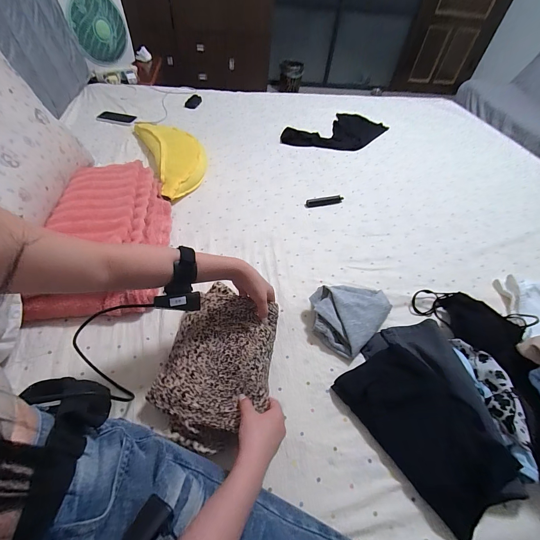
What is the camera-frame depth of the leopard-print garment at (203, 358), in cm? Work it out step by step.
Edge pixels: (270, 301), (201, 454)
True span across the view ≈ 31.2 cm
Apparent span = sqrt((270 - 201)^2 + (454 - 301)^2) = 168 px
Focal length ≈ 280 px
Distance from the camera = focal length * true span / apparent span = 280 * 31.2 / 168 = 52.0 cm
